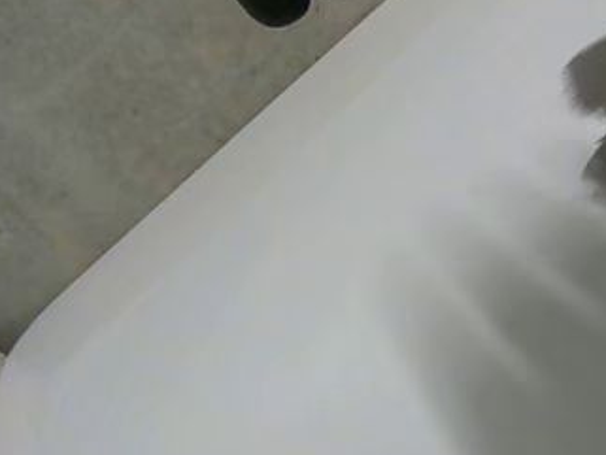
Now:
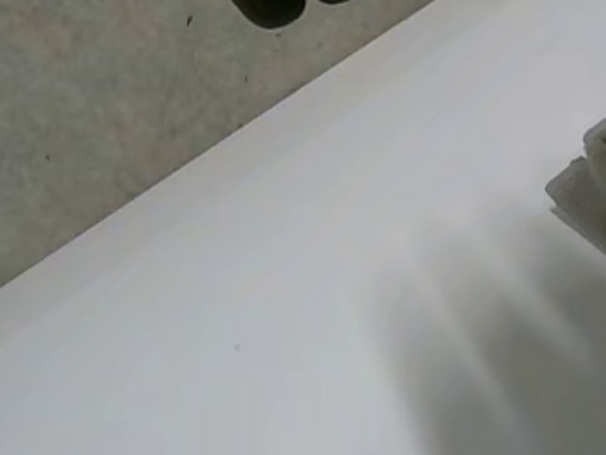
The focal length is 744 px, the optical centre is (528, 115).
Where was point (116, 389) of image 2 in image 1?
[339, 268]
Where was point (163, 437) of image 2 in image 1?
[434, 280]
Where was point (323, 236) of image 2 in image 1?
[508, 96]
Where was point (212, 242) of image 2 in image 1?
[364, 140]
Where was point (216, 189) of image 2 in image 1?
[331, 106]
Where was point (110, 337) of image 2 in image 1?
[295, 237]
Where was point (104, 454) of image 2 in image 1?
[369, 312]
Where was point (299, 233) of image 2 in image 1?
[472, 103]
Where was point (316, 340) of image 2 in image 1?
[567, 165]
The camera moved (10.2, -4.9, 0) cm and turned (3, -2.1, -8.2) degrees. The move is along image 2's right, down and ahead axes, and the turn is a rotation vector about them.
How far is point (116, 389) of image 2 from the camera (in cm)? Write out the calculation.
In image 1: (339, 268)
Lens distortion: small
Corrected for the turn = (339, 268) rotated by (-3, 2.1, 8.2) degrees = (343, 281)
Parallax in x = 343 - 116 = 227 px
Pixels from centre = 343 - 528 = -185 px
Depth = (focal length * move right - pixels from centre * move ahead) / parallax = (744 * 10.2 - (-185) * 0) / 227 = (7588.8 - 0) / 227 = 7588.8 / 227 = 33.4 cm
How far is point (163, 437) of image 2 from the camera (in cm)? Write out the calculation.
In image 1: (434, 280)
Lens distortion: small
Corrected for the turn = (434, 280) rotated by (-3, 2.1, 8.2) degrees = (435, 307)
Parallax in x = 435 - 163 = 272 px
Pixels from centre = 435 - 528 = -93 px
Depth = (focal length * move right - pixels from centre * move ahead) / parallax = (744 * 10.2 - (-93) * 0) / 272 = (7588.8 - 0) / 272 = 7588.8 / 272 = 27.9 cm
